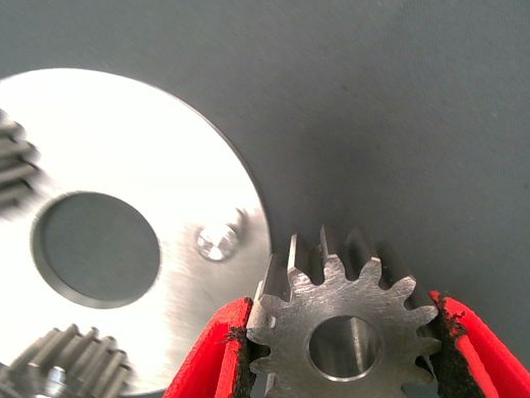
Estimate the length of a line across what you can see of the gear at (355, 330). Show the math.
Real size ≈ 4.0 cm
Opposite edges: (255, 305), (436, 351)
Size in pixels = sqrt((436 - 255)^2 + (351 - 305)^2) = 187 px
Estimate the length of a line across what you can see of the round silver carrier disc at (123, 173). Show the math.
Real size ≈ 10.8 cm
Opposite edges: (123, 77), (123, 348)
Size in pixels = 348 - 77 = 271 px
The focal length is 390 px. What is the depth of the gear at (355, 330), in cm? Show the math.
Depth = focal length * real size / size in pixels = 390 * 4.0 / 187 = 8.3 cm
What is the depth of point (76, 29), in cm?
13.6
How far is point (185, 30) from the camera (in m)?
0.14
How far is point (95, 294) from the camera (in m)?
0.16
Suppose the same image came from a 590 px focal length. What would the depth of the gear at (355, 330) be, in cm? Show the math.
Depth = focal length * real size / size in pixels = 590 * 4.0 / 187 = 12.6 cm
